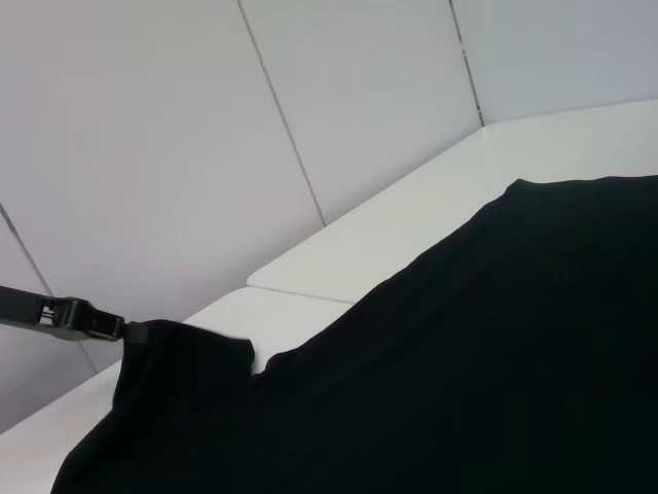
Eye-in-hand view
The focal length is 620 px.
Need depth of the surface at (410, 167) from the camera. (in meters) 1.077 meters
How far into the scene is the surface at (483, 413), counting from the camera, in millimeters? 412 millimeters
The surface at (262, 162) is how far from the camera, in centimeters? 90.7 centimeters
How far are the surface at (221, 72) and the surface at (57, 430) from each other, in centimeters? 49.7 centimeters
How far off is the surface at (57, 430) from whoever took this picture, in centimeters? 63.3 centimeters
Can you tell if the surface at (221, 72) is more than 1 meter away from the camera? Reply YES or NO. NO
